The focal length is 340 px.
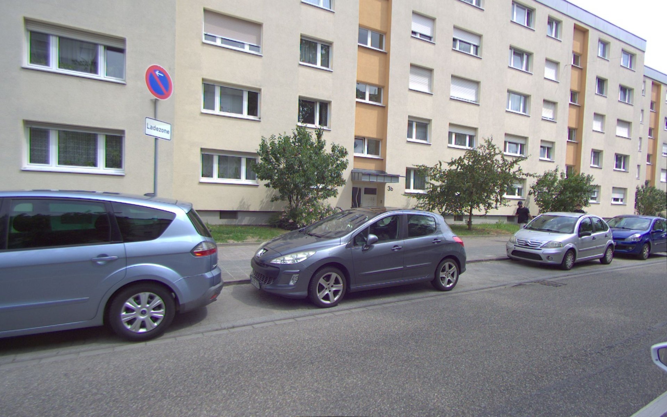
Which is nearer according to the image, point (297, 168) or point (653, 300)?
point (653, 300)

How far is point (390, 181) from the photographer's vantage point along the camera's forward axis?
61.3 feet

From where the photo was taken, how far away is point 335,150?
670 inches

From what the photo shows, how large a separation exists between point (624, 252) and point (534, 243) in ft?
21.7

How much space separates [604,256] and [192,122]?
1550 cm

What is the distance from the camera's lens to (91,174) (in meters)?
10.5

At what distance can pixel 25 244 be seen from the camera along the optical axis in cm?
337

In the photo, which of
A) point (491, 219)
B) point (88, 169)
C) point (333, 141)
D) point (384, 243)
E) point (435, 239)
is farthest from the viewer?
point (491, 219)

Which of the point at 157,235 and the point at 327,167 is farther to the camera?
the point at 327,167

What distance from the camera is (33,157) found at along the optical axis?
10.2 metres

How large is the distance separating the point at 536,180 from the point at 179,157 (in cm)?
2204

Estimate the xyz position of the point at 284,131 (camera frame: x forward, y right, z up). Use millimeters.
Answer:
(15847, -2377, 3526)

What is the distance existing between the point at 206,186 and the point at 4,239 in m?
11.4

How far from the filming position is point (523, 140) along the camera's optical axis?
940 inches

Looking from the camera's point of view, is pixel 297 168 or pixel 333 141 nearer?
pixel 297 168

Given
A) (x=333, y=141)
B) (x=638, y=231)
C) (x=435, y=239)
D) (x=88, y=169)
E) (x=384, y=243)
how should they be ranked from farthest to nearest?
(x=333, y=141), (x=638, y=231), (x=88, y=169), (x=435, y=239), (x=384, y=243)

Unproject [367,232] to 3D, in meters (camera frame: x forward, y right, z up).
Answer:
(5.51, 0.51, -0.33)

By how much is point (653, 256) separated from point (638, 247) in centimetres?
77

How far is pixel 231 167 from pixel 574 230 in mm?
13012

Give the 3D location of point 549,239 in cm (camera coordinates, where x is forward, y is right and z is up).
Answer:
(945, 590, -76)

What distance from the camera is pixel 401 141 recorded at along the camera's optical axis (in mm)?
18873

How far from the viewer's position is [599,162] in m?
28.2

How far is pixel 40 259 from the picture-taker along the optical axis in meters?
3.41
